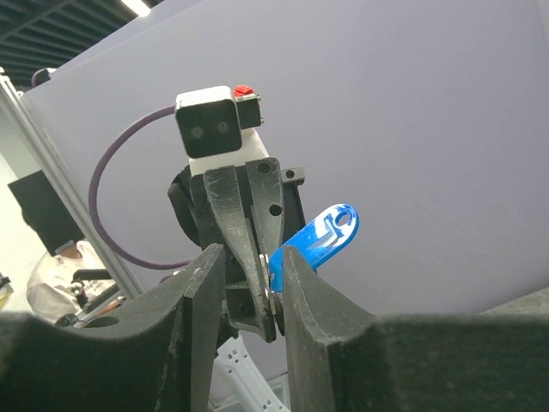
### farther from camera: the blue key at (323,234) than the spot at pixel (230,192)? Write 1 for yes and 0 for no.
0

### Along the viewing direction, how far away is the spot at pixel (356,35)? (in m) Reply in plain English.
The image puts the spot at pixel (356,35) at a depth of 0.748 m.

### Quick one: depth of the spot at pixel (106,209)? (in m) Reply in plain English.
The z-distance from the camera to the spot at pixel (106,209) is 0.829 m.

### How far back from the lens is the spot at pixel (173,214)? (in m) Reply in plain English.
The image puts the spot at pixel (173,214) at a depth of 0.837 m.

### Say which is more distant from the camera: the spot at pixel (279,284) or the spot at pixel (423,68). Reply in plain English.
From the camera's viewpoint, the farther of the spot at pixel (279,284) and the spot at pixel (423,68) is the spot at pixel (423,68).

